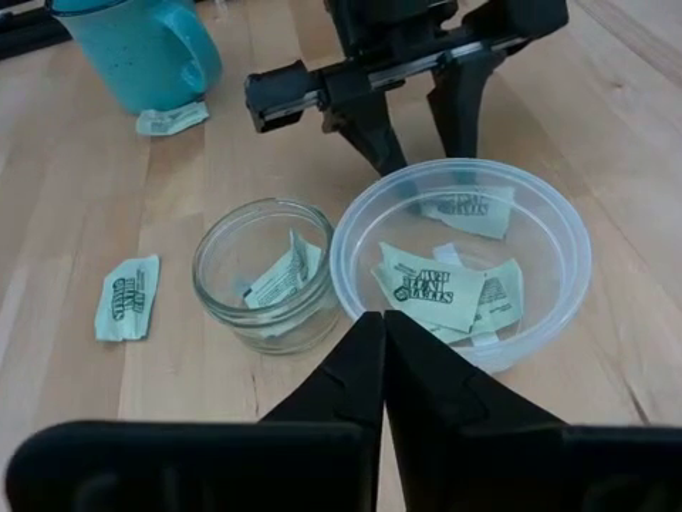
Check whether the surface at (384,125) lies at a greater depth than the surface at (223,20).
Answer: no
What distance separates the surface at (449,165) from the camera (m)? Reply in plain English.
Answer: The photo places the surface at (449,165) at a depth of 0.23 m.
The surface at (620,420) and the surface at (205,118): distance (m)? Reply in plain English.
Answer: From the surface at (620,420) to the surface at (205,118) it is 0.36 m.
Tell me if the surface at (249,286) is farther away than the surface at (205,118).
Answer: no
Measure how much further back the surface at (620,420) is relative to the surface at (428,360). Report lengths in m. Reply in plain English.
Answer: The extra depth of the surface at (620,420) over the surface at (428,360) is 0.11 m.
